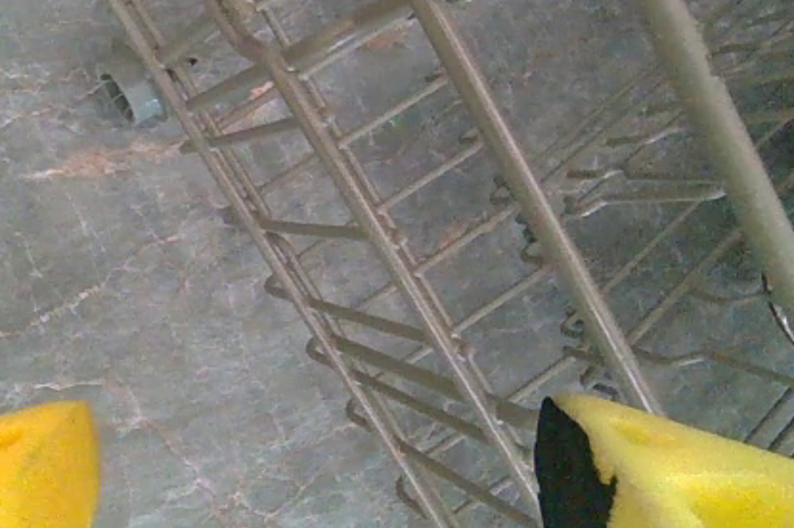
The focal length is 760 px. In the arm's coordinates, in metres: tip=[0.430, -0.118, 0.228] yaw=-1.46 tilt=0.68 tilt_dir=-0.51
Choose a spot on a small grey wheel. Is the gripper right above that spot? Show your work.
Small grey wheel: pixel (127, 79)
Spot straight below the gripper: (85, 295)
Error right in the picture ≈ 0.009 m
Error up in the picture ≈ 0.077 m
Picture right, in the arm's axes = (cos(yaw), sin(yaw)) = (cos(-1.46), sin(-1.46)) = (0.111, -0.994)
Picture up, in the arm's axes = (-sin(yaw), cos(yaw)) = (0.994, 0.111)
Move = error right * picture right + error up * picture up = 0.009 * (0.111, -0.994) + 0.077 * (0.994, 0.111) = (0.078, 0.000) m
Target = tip + move = (0.430, -0.118) + (0.078, 0.000) = (0.508, -0.118) m
Length of the move = sqrt(0.078^2 + 0.000^2) = 0.078 m
Lined up (within 0.02 m)? 0.078 >= 0.02, so no
